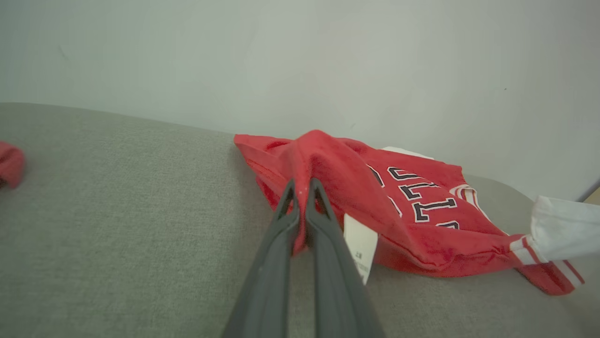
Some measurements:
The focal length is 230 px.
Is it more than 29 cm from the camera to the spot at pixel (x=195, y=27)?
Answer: yes
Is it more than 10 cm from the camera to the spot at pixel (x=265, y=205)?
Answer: yes
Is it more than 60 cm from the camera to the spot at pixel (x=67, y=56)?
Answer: no
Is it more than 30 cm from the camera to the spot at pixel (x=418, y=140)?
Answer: yes
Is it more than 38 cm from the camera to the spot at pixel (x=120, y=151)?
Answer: no
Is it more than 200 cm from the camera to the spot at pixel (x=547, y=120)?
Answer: no
